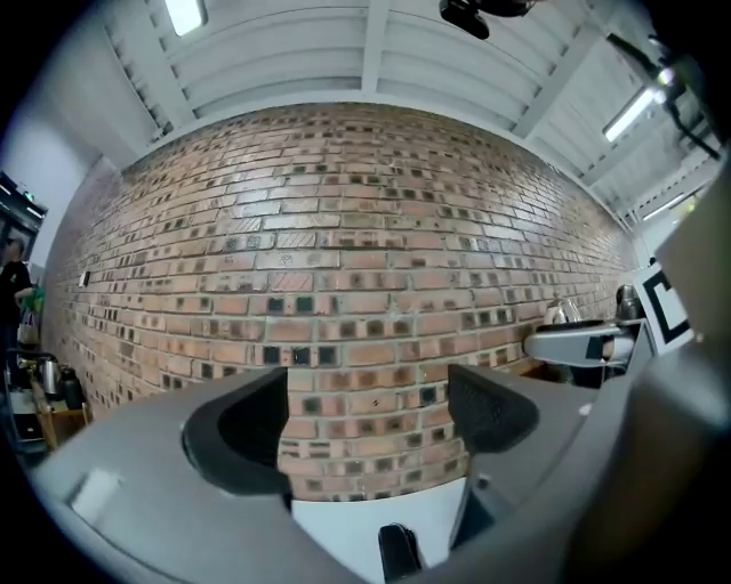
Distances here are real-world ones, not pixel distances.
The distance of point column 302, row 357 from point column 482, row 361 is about 413mm.
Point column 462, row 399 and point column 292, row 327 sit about 337mm from each other.
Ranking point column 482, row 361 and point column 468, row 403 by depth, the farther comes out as point column 482, row 361.
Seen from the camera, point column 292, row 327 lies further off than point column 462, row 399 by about 270mm.
